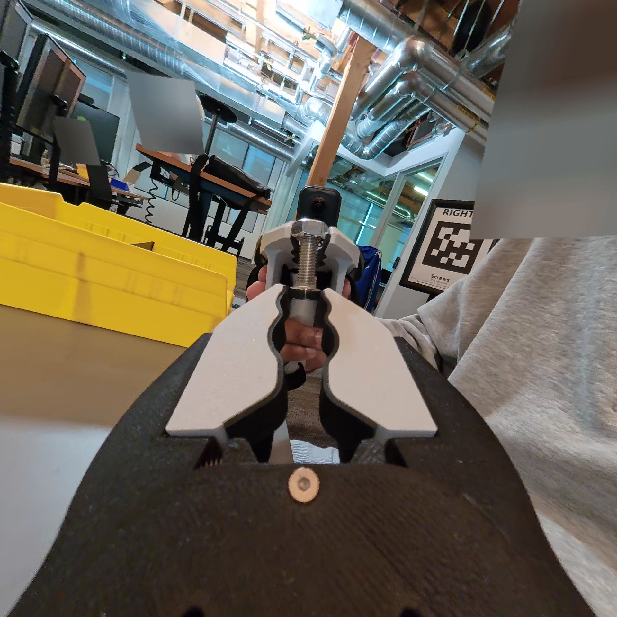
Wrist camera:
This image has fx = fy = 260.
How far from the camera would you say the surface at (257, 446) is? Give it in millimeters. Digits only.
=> 208
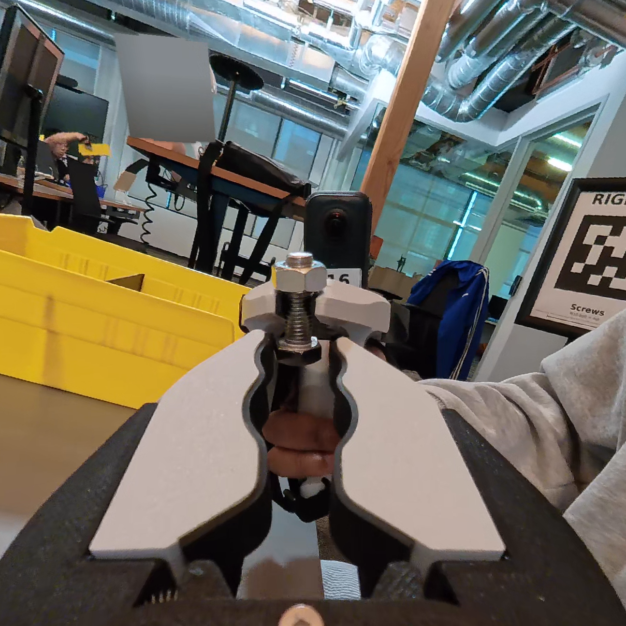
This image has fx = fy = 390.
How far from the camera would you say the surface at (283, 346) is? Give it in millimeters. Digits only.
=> 136
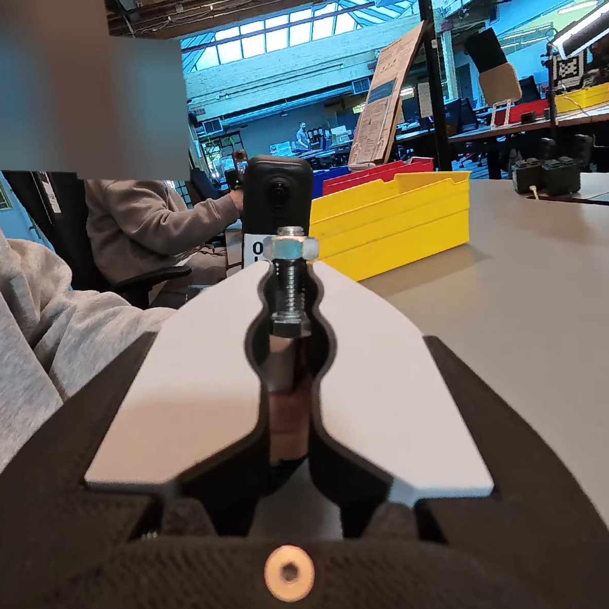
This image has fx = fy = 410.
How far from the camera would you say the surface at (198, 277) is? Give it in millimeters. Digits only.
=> 1165
